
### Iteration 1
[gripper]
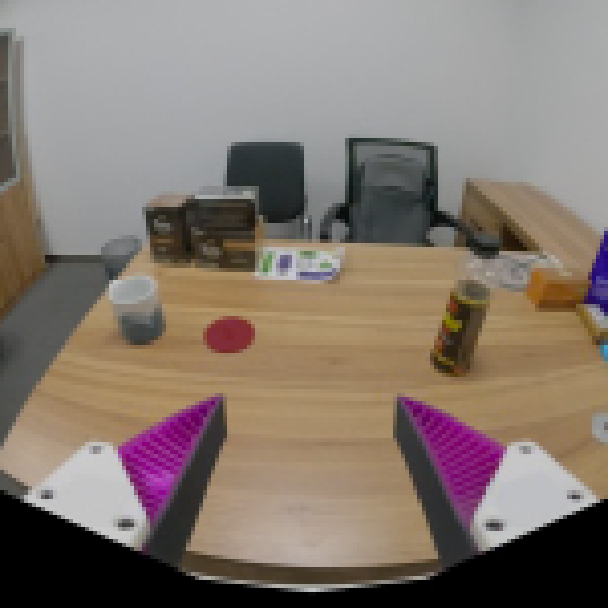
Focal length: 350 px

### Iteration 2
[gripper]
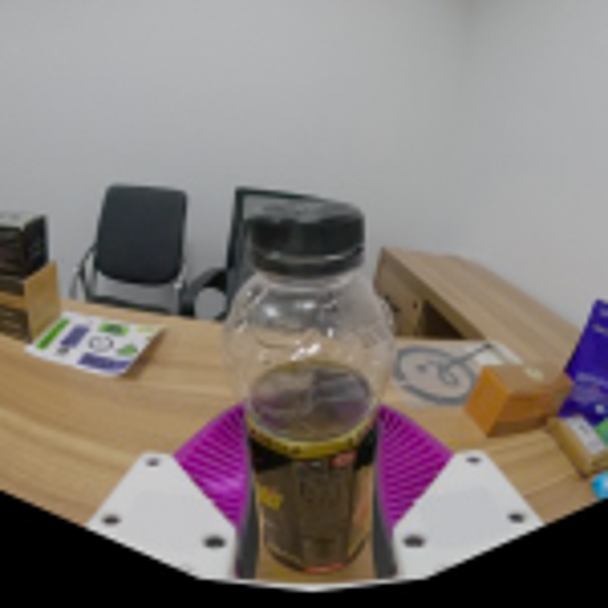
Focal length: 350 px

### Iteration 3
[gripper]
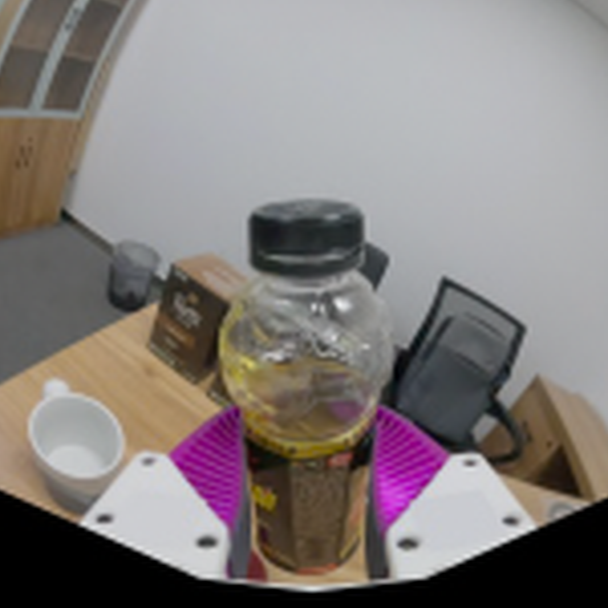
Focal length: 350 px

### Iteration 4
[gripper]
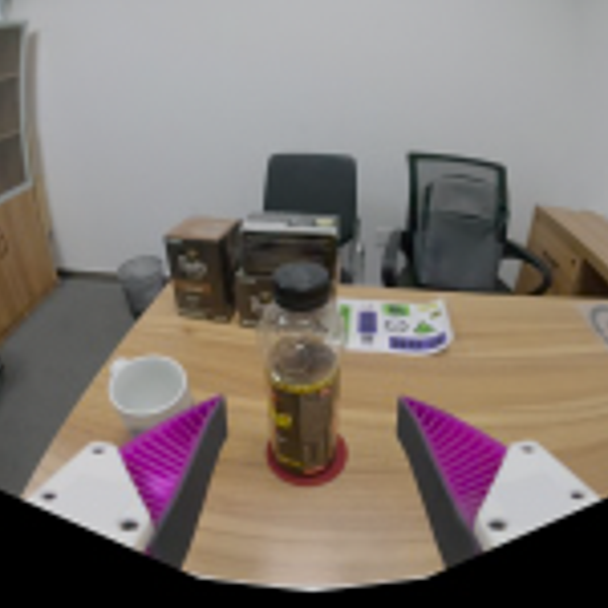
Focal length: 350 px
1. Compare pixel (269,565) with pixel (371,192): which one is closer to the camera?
pixel (269,565)
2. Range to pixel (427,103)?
~1.376 m
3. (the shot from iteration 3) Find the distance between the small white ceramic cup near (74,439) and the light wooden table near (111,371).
~0.156 m
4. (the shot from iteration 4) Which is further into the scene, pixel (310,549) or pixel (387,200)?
pixel (387,200)
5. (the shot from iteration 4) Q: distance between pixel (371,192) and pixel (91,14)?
~1.960 m
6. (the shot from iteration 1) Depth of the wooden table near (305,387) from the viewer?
~0.525 m
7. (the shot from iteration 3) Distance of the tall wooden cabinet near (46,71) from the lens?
~1.187 m
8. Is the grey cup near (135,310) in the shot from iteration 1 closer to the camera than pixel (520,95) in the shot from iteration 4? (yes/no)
yes
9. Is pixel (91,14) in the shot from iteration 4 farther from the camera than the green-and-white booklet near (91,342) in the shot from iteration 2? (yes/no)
yes
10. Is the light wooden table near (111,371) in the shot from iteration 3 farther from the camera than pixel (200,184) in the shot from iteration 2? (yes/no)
no
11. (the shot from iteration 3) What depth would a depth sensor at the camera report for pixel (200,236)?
~1.800 m
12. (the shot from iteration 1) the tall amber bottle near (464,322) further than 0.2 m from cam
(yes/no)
yes
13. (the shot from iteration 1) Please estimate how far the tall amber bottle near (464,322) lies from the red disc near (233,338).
~0.377 m
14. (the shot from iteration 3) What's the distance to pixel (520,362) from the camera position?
~1.562 m
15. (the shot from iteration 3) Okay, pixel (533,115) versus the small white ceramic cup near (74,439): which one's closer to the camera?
the small white ceramic cup near (74,439)
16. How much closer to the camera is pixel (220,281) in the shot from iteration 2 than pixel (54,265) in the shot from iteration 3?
0.458 m
